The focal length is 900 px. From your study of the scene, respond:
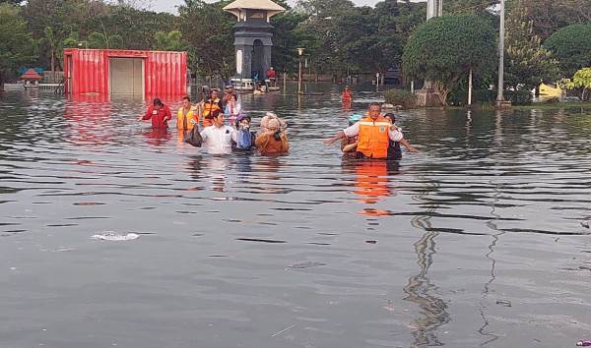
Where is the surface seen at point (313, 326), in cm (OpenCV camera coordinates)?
(13, 107, 626)

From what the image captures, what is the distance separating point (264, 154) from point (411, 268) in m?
10.5

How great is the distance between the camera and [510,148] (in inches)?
826

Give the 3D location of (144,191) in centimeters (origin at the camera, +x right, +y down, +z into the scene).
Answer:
(-218, 25, 1291)

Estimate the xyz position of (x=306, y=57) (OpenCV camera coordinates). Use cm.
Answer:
(97, -1000, 7669)

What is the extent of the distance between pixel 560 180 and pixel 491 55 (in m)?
27.9

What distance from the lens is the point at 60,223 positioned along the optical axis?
10195 mm

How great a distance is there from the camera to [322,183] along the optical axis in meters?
14.2

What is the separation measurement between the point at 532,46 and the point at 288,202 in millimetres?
38151

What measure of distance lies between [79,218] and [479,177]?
289 inches

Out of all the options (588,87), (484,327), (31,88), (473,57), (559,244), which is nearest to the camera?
(484,327)

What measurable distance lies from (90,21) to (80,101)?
109 feet

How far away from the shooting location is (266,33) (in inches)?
2452

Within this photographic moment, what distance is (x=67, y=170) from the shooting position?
50.9 ft

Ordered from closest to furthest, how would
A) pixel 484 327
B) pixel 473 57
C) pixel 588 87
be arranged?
pixel 484 327 → pixel 473 57 → pixel 588 87

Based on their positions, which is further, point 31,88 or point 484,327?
point 31,88

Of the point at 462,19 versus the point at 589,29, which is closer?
the point at 462,19

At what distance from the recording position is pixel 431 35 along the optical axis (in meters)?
41.4

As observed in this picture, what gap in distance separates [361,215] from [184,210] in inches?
86.4

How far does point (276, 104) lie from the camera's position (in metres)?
44.8

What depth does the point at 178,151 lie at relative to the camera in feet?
62.4

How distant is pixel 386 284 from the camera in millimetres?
7441

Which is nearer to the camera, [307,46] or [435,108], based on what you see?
[435,108]
